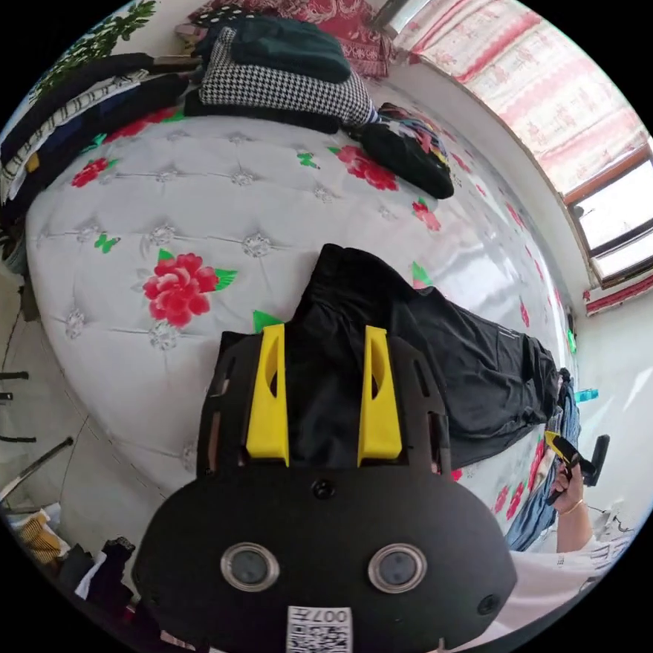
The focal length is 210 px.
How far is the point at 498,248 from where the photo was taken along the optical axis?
0.462m

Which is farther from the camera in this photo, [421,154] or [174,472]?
[421,154]

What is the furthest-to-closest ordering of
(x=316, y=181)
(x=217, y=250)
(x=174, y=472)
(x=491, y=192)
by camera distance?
(x=491, y=192) > (x=316, y=181) > (x=217, y=250) > (x=174, y=472)

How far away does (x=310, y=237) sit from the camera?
0.738 feet

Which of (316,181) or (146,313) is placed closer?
(146,313)

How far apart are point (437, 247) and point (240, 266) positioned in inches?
12.32

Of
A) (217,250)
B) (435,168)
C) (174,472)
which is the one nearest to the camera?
(174,472)

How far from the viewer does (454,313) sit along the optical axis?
271mm

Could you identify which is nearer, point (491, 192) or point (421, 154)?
point (421, 154)

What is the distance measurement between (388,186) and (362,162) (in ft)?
0.225

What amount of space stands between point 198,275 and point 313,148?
0.291 m

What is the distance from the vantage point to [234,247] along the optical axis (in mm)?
190

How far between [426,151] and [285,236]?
16.20 inches

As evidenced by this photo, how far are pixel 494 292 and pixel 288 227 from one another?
0.444 m

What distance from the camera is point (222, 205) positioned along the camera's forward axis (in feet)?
0.641

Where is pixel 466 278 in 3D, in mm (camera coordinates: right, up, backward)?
(257, 88, -328)

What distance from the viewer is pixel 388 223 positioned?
28.2 centimetres

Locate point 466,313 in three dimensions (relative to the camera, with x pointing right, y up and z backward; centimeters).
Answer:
(23.0, 2.2, -29.7)

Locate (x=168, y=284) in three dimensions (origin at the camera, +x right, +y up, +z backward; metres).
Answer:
(-0.145, 0.039, -0.157)

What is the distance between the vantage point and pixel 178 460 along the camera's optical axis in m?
0.123

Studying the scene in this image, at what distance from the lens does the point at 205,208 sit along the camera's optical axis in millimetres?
187

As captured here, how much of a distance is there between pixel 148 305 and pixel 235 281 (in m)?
0.084

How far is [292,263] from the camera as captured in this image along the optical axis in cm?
20.8
